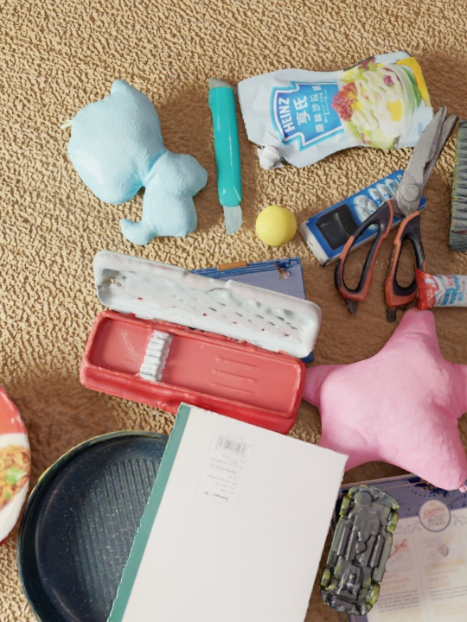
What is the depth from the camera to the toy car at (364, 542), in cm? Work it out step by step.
Edges: (376, 486), (343, 613)
Real size parallel to the image plane ≈ 10.8 cm
Apparent size = √((376 − 343)² + (613 − 486)²) = 131 px
Focal length ≈ 790 px
Depth = focal length × real size / apparent size = 790 × 10.8 / 131 = 65.1 cm
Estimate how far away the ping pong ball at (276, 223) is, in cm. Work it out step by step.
Edges: (255, 225), (297, 225)
Real size parallel to the image plane ≈ 4.2 cm
Apparent size = 297 − 255 = 42 px
Depth = focal length × real size / apparent size = 790 × 4.2 / 42 = 79.0 cm
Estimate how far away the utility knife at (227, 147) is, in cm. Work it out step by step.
Edges: (219, 79), (235, 231)
Real size parallel to the image plane ≈ 15.8 cm
Apparent size = √((235 − 219)² + (231 − 79)²) = 153 px
Depth = focal length × real size / apparent size = 790 × 15.8 / 153 = 81.6 cm
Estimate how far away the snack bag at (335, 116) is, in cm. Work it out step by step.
Edges: (244, 125), (428, 90)
Real size parallel to the image plane ≈ 19.3 cm
Apparent size = √((428 − 244)² + (125 − 90)²) = 187 px
Depth = focal length × real size / apparent size = 790 × 19.3 / 187 = 81.5 cm
